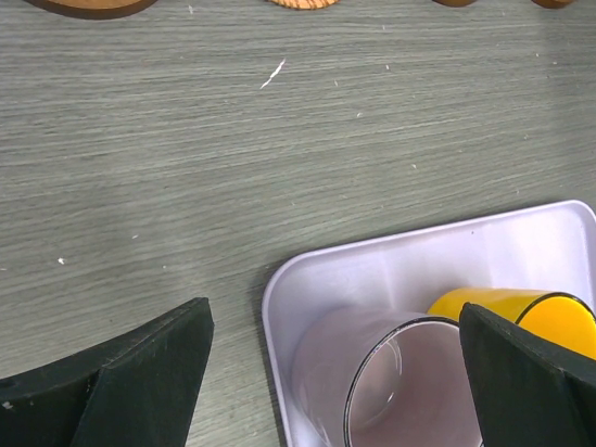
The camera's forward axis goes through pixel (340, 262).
Q1. Can you work out the 3D position of the mauve cup relative to the camera? Please use x right, y down, z forward and give the numbers in mm.
A1. [26, 81, 280]

